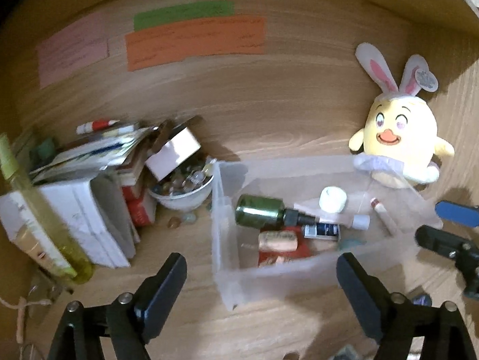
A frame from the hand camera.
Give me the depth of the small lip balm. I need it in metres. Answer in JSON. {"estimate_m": 0.279}
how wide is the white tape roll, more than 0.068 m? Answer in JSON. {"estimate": false}
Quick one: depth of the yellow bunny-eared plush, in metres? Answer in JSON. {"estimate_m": 0.278}
